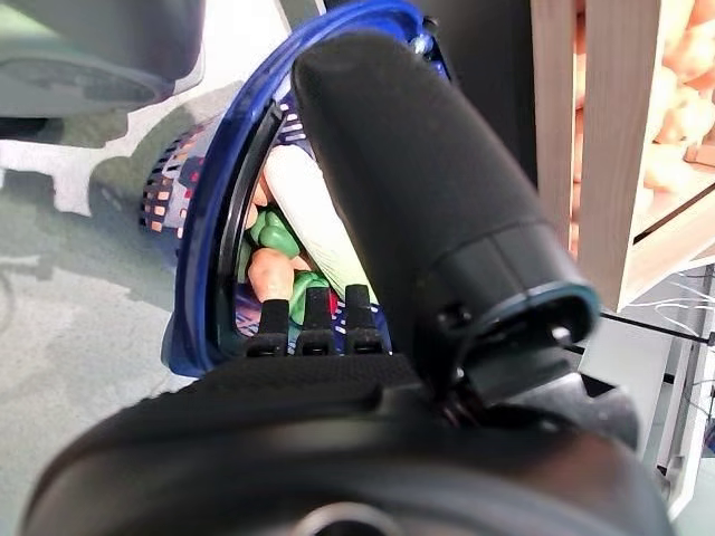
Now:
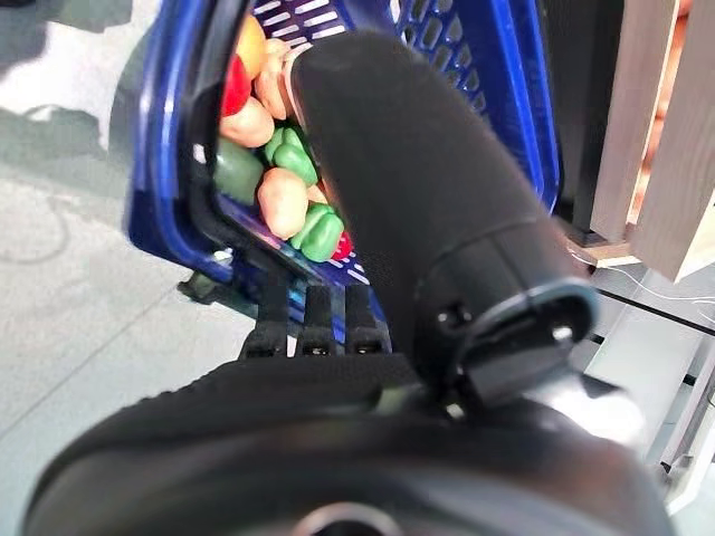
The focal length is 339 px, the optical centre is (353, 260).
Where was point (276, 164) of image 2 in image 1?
[262, 245]
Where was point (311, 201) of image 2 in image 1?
[296, 270]
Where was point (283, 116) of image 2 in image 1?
[264, 203]
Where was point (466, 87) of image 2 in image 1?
hidden
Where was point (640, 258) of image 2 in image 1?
hidden
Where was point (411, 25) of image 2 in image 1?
hidden
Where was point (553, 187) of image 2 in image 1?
hidden
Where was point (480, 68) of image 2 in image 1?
hidden
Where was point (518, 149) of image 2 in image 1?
hidden
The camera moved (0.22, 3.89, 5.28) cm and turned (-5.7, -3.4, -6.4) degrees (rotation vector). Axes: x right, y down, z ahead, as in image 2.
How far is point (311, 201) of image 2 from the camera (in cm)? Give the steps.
In image 1: (296, 270)
Lens distortion: small
Corrected for the turn = (296, 270) rotated by (5.7, 3.4, 6.4) degrees = (317, 231)
Disparity in y = 231 - 201 = 30 px
Pixels from centre = 231 - 260 = -29 px
Depth = (focal length * move down - pixels from centre * move ahead) / disparity = (339 * 3.89 - (-29) * 5.28) / 30 = (1318.71 - (-153.12)) / 30 = 1471.83 / 30 = 49.1 cm
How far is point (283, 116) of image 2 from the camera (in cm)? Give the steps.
In image 1: (264, 203)
Lens distortion: small
Corrected for the turn = (264, 203) rotated by (5.7, 3.4, 6.4) degrees = (292, 160)
Disparity in y = 160 - 116 = 44 px
Pixels from centre = 160 - 260 = -100 px
Depth = (focal length * move down - pixels from centre * move ahead) / disparity = (339 * 3.89 - (-100) * 5.28) / 44 = (1318.71 - (-528)) / 44 = 1846.71 / 44 = 42.0 cm
